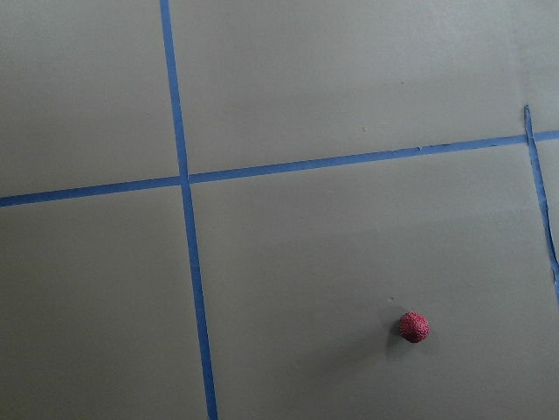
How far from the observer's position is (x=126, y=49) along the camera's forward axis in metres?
0.448

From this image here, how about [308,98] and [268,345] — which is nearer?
[268,345]

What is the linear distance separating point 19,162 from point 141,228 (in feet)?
0.480

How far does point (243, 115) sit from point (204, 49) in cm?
8.7

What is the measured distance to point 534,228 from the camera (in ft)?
1.515

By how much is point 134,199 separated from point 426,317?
340mm

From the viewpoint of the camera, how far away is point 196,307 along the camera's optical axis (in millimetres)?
428

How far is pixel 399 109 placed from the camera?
18.27 inches

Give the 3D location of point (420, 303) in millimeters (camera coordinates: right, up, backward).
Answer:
(154, -99, -445)

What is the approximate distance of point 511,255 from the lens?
45.7cm

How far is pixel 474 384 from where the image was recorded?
44.0cm

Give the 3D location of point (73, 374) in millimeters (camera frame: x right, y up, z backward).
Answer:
(-210, -164, -413)

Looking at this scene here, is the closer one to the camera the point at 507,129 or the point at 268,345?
the point at 268,345

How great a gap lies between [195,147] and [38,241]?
18.9cm

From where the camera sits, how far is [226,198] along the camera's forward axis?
441 mm

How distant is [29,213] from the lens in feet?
1.395

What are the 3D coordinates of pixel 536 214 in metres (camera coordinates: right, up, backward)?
(0.294, -0.003, -0.463)

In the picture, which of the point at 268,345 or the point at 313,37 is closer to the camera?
the point at 268,345

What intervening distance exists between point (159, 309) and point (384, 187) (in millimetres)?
277

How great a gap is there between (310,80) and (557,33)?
0.309 meters

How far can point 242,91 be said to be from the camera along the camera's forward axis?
0.453 m
